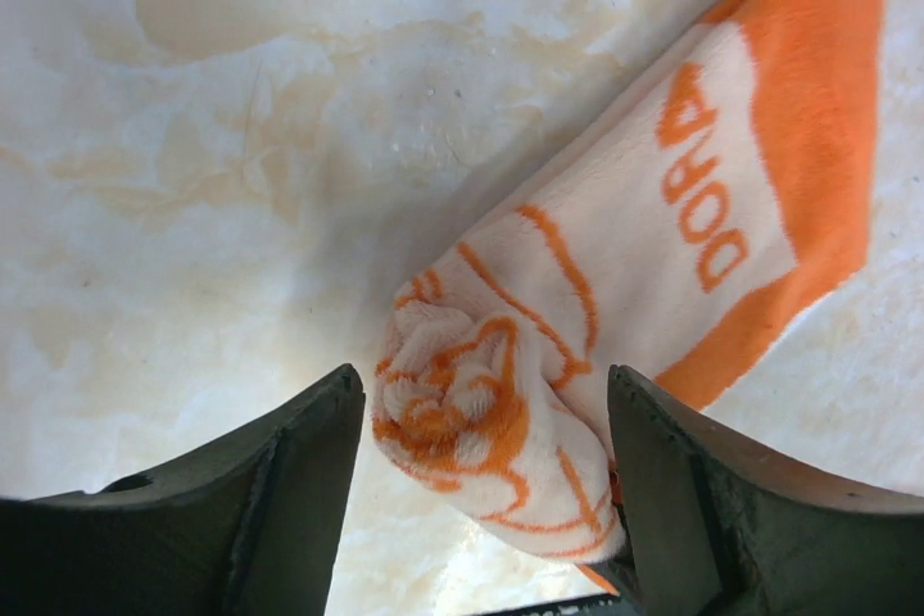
What's the straight-line gap from fingertip to the towel at column 657, row 253?
Approximately 10.9 cm.
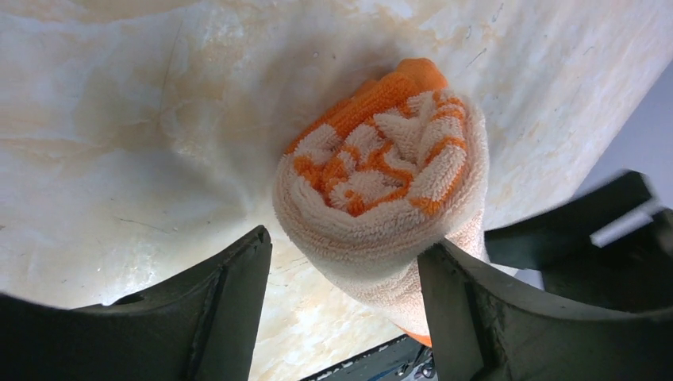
What's the straight-line gap from fingertip to the towel at column 379, row 186?
Approximately 3.2 cm.
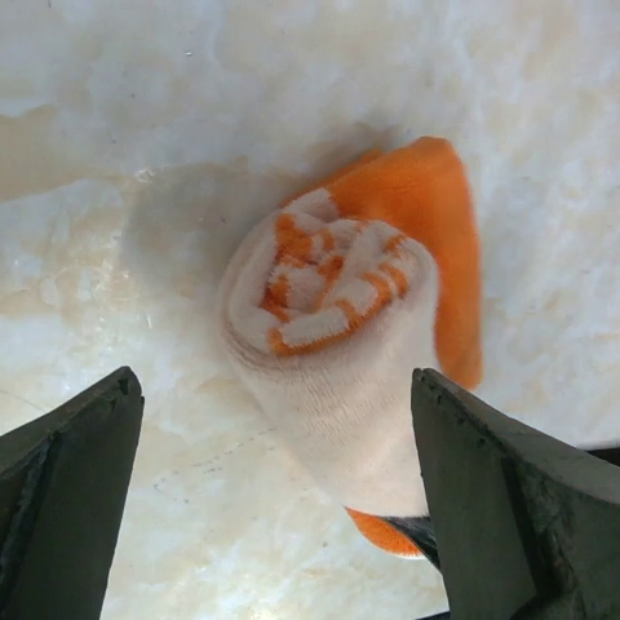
What's the straight-line gap from fingertip to the towel at column 351, row 277?
Approximately 5.0 cm.
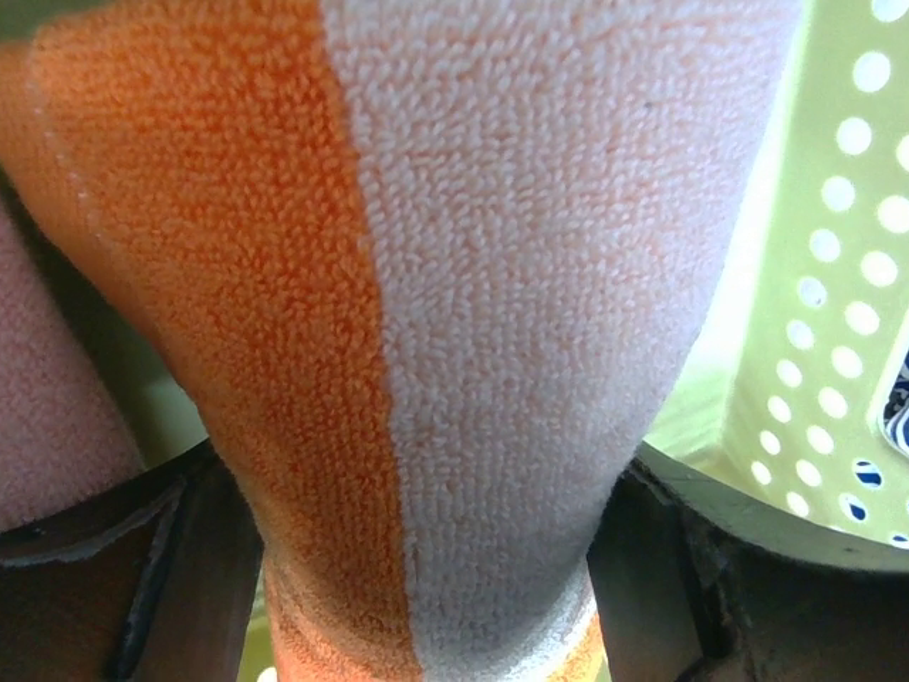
What's the straight-line gap from fingertip to the towel at column 389, row 198?
Approximately 10.1 cm.
